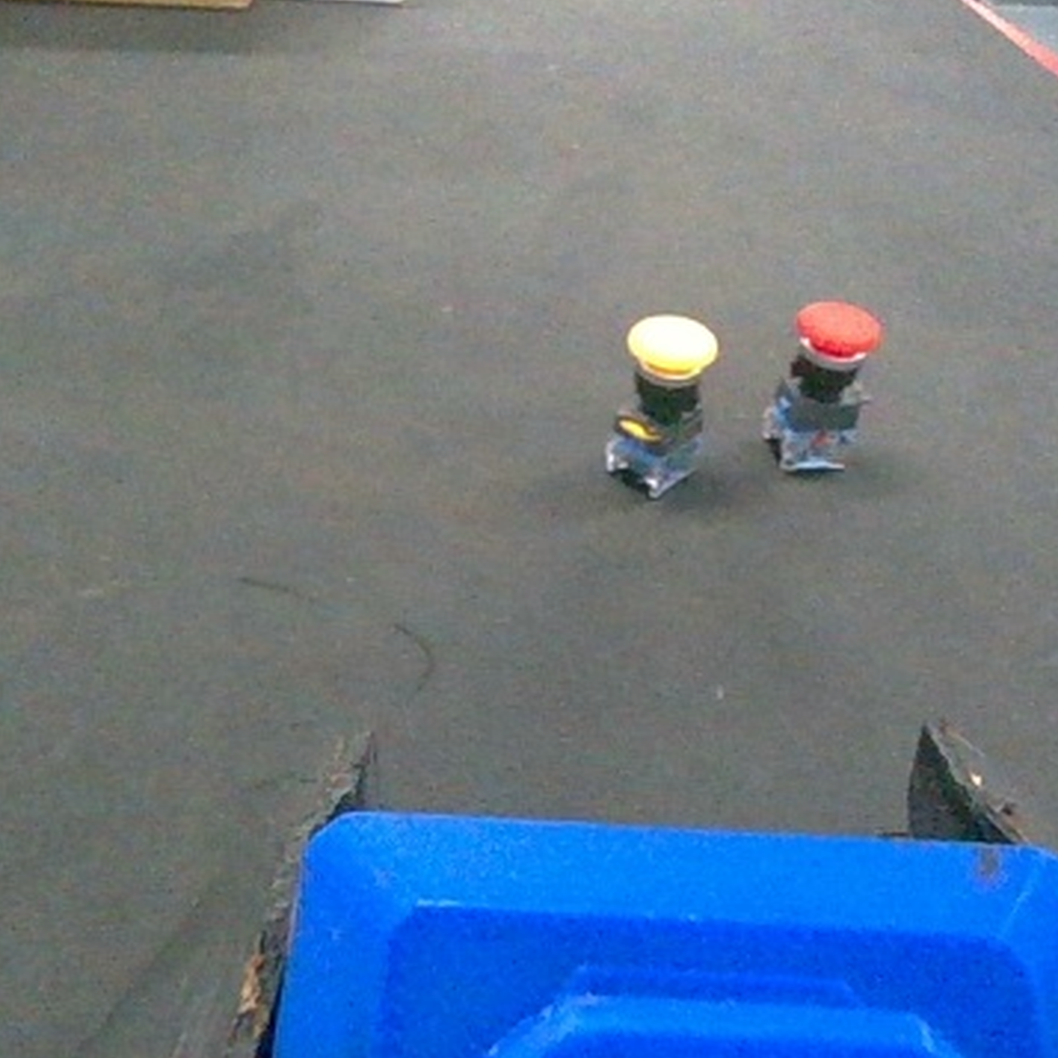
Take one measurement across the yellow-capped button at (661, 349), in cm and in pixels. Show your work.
Physical size ≈ 4.0 cm
Edge pixels: (629, 349), (718, 349)
Size in the image = 718 − 629 = 89 px
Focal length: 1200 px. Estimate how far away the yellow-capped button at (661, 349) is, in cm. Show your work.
Depth = focal length × physical size ÷ size in the image = 1200 × 4.0 ÷ 89 = 53.9 cm
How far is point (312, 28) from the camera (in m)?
1.068
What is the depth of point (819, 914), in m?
0.067
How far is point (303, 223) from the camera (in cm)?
77.1
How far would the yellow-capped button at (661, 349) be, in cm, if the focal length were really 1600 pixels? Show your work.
Depth = focal length × physical size ÷ size in the image = 1600 × 4.0 ÷ 89 = 71.9 cm
